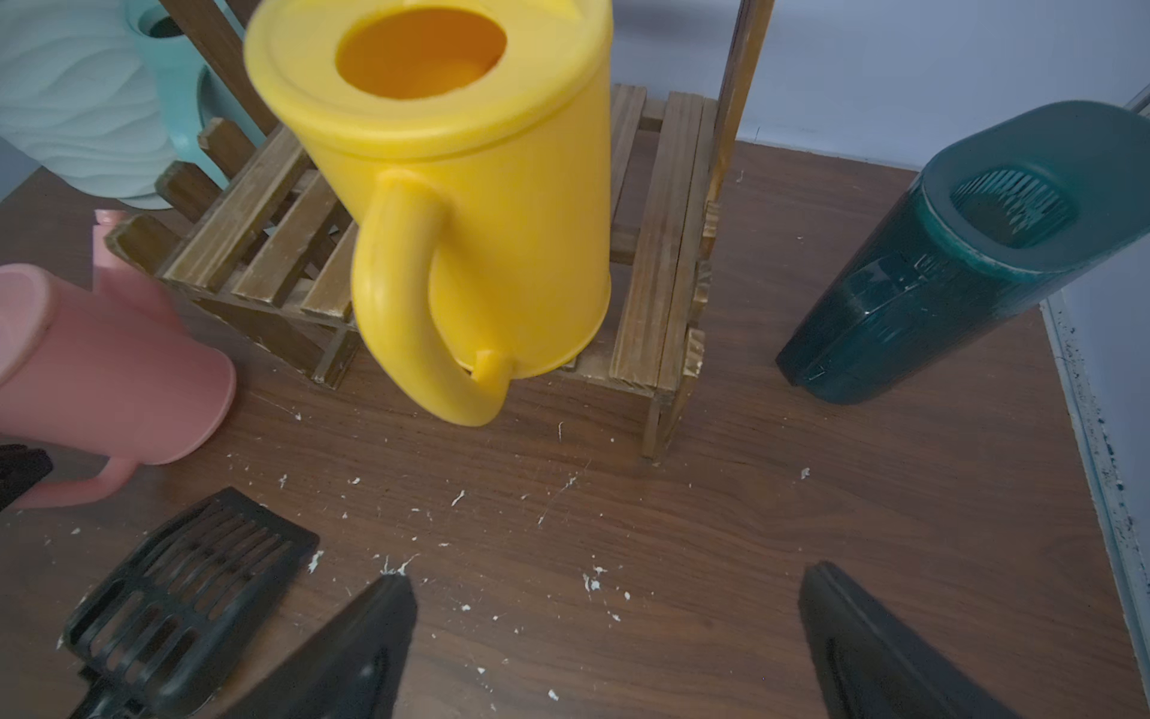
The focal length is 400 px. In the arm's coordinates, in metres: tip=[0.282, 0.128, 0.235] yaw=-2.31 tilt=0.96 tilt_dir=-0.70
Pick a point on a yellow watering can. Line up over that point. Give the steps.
Yellow watering can: at (445, 103)
Spot straight below the gripper: (614, 593)
Gap right in the picture ≈ -0.031 m
Gap up in the picture ≈ 0.091 m
Picture right, in the arm's axes = (cos(yaw), sin(yaw)) = (cos(-2.31), sin(-2.31)) = (-0.674, -0.739)
Picture up, in the arm's axes = (-sin(yaw), cos(yaw)) = (0.739, -0.674)
Move = gap right × picture right + gap up × picture up = -0.031 × (-0.674, -0.739) + 0.091 × (0.739, -0.674) = (0.088, -0.038) m
Goal = tip + move = (0.282, 0.128) + (0.088, -0.038) = (0.370, 0.090) m
Distance to move = √(0.088² + (-0.038)²) = 0.096 m
Lined up already (within 0.02 m)? 0.096 ≥ 0.02, so no
